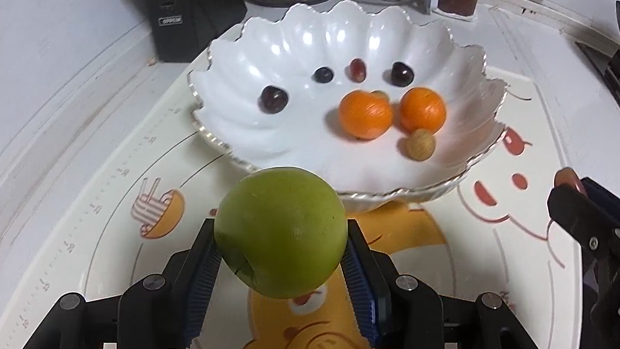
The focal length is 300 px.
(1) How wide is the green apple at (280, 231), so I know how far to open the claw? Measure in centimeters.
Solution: 4.5cm
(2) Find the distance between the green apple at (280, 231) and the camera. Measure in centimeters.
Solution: 8.9cm
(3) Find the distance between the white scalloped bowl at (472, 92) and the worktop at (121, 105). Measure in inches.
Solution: 16.8in
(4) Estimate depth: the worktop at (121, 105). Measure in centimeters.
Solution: 37.0cm
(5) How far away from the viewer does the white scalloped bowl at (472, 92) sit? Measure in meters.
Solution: 0.242m
